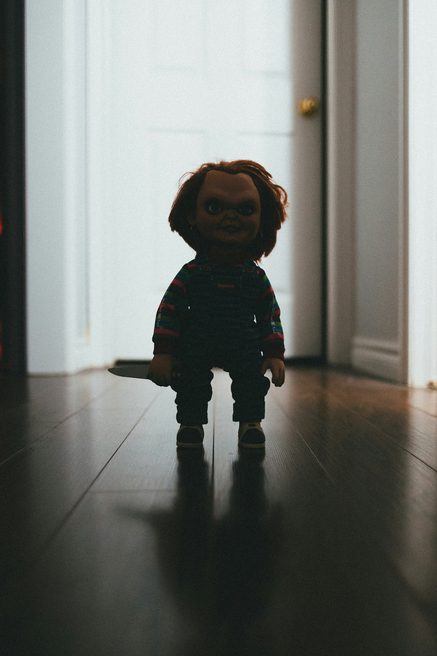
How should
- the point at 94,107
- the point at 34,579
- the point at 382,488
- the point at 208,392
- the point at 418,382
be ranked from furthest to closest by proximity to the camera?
the point at 94,107 → the point at 418,382 → the point at 208,392 → the point at 382,488 → the point at 34,579

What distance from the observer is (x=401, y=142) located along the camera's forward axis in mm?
1625

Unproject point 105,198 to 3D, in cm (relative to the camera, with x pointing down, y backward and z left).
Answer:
(-53, -209, 46)

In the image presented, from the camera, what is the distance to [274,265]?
7.13 ft

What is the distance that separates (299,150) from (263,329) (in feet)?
5.06

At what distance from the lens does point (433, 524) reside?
20.5 inches

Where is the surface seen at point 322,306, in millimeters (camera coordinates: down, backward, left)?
(-91, -2236, -449)

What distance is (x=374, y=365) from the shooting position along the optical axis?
1886mm

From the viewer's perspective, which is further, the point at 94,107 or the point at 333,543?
the point at 94,107

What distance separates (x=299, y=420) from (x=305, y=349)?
1200mm

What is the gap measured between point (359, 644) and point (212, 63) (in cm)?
220

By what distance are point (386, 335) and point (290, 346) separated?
0.47m

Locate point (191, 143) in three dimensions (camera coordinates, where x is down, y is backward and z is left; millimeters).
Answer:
(-760, -2123, 111)

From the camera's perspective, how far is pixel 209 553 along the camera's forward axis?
45 cm

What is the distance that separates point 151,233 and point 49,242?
0.49m

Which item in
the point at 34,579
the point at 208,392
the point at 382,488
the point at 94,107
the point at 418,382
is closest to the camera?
the point at 34,579

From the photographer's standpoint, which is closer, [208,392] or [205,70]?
[208,392]

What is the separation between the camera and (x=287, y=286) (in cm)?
219

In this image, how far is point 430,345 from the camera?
160cm

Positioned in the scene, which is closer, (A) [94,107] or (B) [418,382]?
(B) [418,382]

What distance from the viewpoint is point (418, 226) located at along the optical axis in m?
1.58

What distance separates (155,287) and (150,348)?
25cm

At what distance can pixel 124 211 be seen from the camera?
211cm
